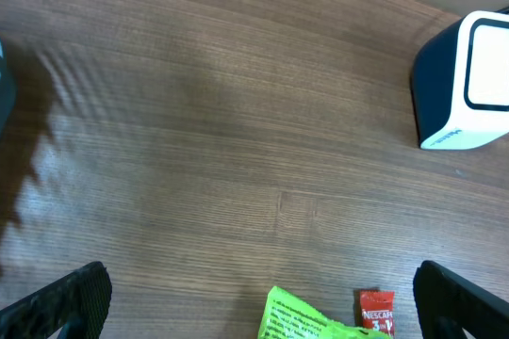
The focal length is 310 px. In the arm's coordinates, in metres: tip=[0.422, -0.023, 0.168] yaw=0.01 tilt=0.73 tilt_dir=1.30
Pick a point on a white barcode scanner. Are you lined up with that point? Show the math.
White barcode scanner: at (468, 71)
Where the gripper would land if lowered vertically: (212, 257)
Gap right in the picture ~ 0.229 m
Gap up in the picture ~ 0.173 m
Picture right, in the arm's axes = (cos(yaw), sin(yaw)) = (cos(0.01), sin(0.01)) = (1.000, 0.010)
Picture up, in the arm's axes = (-sin(yaw), cos(yaw)) = (-0.010, 1.000)
Move = gap right * picture right + gap up * picture up = 0.229 * (1.000, 0.010) + 0.173 * (-0.010, 1.000) = (0.227, 0.175) m
Target = tip + move = (0.422, -0.023) + (0.227, 0.175) = (0.649, 0.152) m
Length of the move = sqrt(0.227**2 + 0.175**2) = 0.287 m
Lined up (within 0.02 m)? 0.287 >= 0.02, so no
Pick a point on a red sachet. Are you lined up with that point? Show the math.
Red sachet: at (374, 300)
Where the gripper would land if lowered vertically: (212, 257)
Gap right in the picture ~ 0.155 m
Gap up in the picture ~ -0.041 m
Picture right, in the arm's axes = (cos(yaw), sin(yaw)) = (cos(0.01), sin(0.01)) = (1.000, 0.010)
Picture up, in the arm's axes = (-sin(yaw), cos(yaw)) = (-0.010, 1.000)
Move = gap right * picture right + gap up * picture up = 0.155 * (1.000, 0.010) + (-0.041) * (-0.010, 1.000) = (0.155, -0.039) m
Target = tip + move = (0.422, -0.023) + (0.155, -0.039) = (0.577, -0.062) m
Length of the move = sqrt(0.155**2 + (-0.039)**2) = 0.160 m
Lined up (within 0.02 m)? 0.160 >= 0.02, so no
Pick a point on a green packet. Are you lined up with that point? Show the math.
Green packet: at (293, 320)
Where the gripper would land if lowered vertically: (212, 257)
Gap right in the picture ~ 0.066 m
Gap up in the picture ~ -0.049 m
Picture right, in the arm's axes = (cos(yaw), sin(yaw)) = (cos(0.01), sin(0.01)) = (1.000, 0.010)
Picture up, in the arm's axes = (-sin(yaw), cos(yaw)) = (-0.010, 1.000)
Move = gap right * picture right + gap up * picture up = 0.066 * (1.000, 0.010) + (-0.049) * (-0.010, 1.000) = (0.066, -0.048) m
Target = tip + move = (0.422, -0.023) + (0.066, -0.048) = (0.488, -0.071) m
Length of the move = sqrt(0.066**2 + (-0.048)**2) = 0.082 m
Lined up (within 0.02 m)? 0.082 >= 0.02, so no
